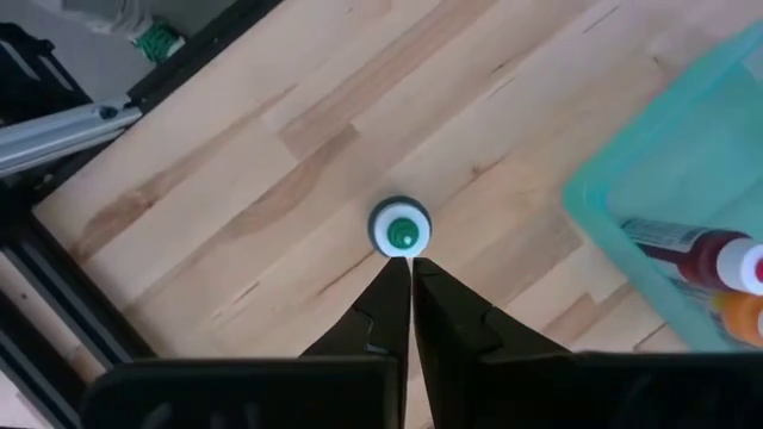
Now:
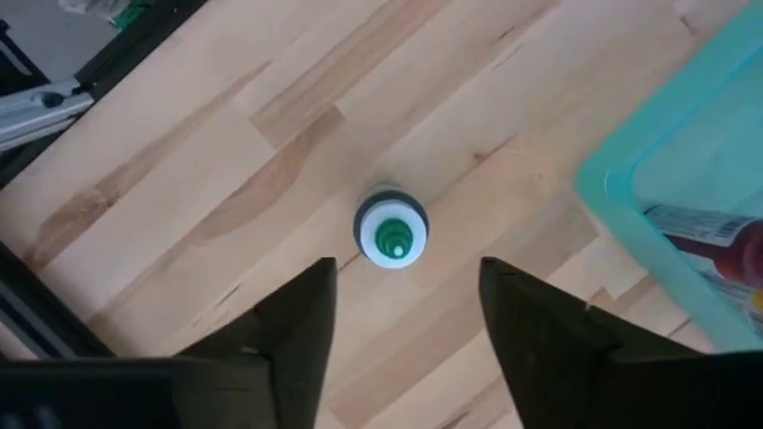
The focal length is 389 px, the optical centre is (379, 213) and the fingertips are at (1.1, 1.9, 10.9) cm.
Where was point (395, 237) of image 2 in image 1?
[404, 231]
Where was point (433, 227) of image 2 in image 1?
[435, 231]
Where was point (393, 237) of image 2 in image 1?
[402, 231]
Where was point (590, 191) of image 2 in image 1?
[574, 204]
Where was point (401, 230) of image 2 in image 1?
[409, 226]
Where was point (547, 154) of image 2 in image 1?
[538, 170]
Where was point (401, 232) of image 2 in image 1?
[409, 228]
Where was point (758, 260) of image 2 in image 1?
[712, 263]
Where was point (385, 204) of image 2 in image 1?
[395, 206]
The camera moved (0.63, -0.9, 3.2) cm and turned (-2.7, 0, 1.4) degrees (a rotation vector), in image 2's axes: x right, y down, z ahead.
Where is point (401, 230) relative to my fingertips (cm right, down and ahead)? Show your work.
Match in image 1: (409, 226)
Lens distortion: small
With the camera's turn undone = (409, 226) rotated by (2.7, 0, -1.4) degrees = (409, 207)
Shift in y = 207 − 230 = -23 px
Pixels from centre = 207 − 213 = -6 px
Depth = (focal length × move down − pixels from centre × move ahead) / shift = (389 × (-0.9) − (-6) × 3.2) / (-23) = (-350.1 − (-19.2)) / (-23) = -330.9 / (-23) = 14.4 cm
Right of the camera = (x − centre x) × depth / focal length = (401 − 379) × 14.4 / 389 = 0.8 cm
Down from the camera = (y − centre y) × depth / focal length = (230 − 213) × 14.4 / 389 = 0.6 cm
Offset = (right, down, depth) − fingertips = (0.8, 0.6, 14.4) − (1.1, 1.9, 10.9) = (-0.3, -1.3, 3.5) cm
Between the fingers? no
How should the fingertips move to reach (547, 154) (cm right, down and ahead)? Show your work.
Match in image 1: (538, 170)
Lens distortion: small
With the camera's turn undone = (538, 170) rotated by (2.7, 0, -1.4) degrees = (538, 147)
Shift in x = 538 − 547 = -9 px, too small to triangulate
Depth ≈ 25.0 cm
Right of the camera = (x − centre x) × depth / focal length = (547 − 379) × 25.0 / 389 = 10.8 cm
Down from the camera = (y − centre y) × depth / focal length = (154 − 213) × 25.0 / 389 = -3.8 cm
Offset = (right, down, depth) − fingertips = (10.8, -3.8, 25.0) − (1.1, 1.9, 10.9) = (9.7, -5.7, 14.1) cm
Between the fingers? no
